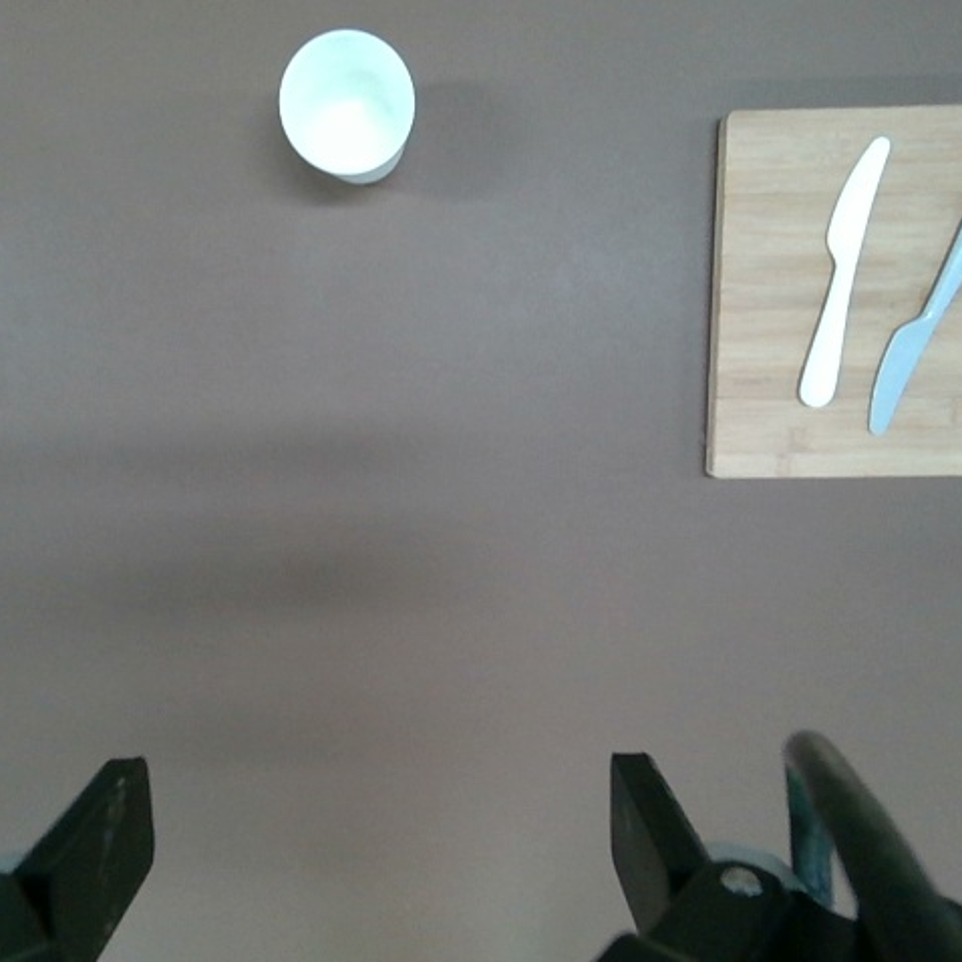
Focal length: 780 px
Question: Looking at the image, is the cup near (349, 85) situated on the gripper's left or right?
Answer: Left.

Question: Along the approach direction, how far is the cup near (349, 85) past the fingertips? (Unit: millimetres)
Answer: About 350 mm.

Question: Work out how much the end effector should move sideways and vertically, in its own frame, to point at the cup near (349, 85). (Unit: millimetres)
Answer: Left 37 mm, up 267 mm.

